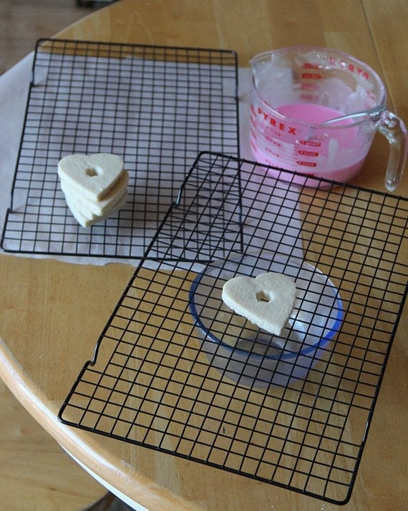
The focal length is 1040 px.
How much is the distance from the heart-shaped cookie at x=262, y=299 to the stack of heart cookies at x=93, y=185 in centimetres? No need to be exact.

24

What's the actual width across the heart-shaped cookie at x=262, y=299 in centimetres? No need to be exact.

6

depth from camera for the heart-shaped cookie at x=262, y=299
I need it in centimetres. No need to be exact.

95

